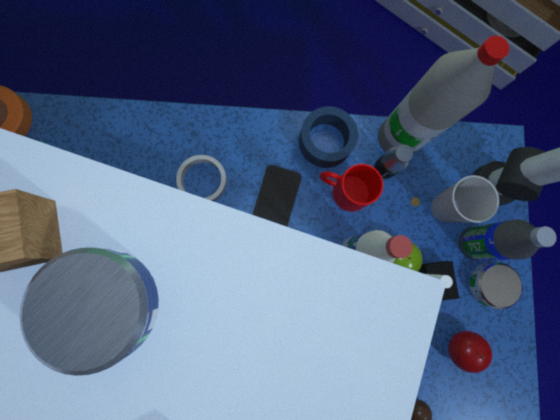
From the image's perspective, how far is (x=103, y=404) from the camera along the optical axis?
26.5 cm

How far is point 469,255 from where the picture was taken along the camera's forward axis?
0.690 m

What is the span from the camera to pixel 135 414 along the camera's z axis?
26.5 centimetres

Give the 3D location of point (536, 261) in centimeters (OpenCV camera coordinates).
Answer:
(106.1, 21.3, 148.2)

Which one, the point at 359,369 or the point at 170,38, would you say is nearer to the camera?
the point at 359,369

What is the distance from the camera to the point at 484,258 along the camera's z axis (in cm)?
65.8

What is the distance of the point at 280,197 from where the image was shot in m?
0.696

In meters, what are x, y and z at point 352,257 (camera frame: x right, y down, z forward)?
(0.059, 0.039, 0.290)

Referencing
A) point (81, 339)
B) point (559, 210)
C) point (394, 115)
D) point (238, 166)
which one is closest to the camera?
point (81, 339)

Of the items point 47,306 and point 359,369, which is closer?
point 47,306

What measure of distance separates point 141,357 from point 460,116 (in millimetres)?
512

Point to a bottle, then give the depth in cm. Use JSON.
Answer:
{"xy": [393, 161], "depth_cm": 62.9}

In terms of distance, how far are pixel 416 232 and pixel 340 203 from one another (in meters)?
0.167

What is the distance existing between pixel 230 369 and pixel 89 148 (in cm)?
59.4

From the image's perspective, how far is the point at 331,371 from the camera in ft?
0.906

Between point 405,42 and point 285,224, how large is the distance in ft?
4.319

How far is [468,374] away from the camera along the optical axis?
0.673 m

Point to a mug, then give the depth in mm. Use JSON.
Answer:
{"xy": [355, 186], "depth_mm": 711}

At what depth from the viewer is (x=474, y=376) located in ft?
2.207
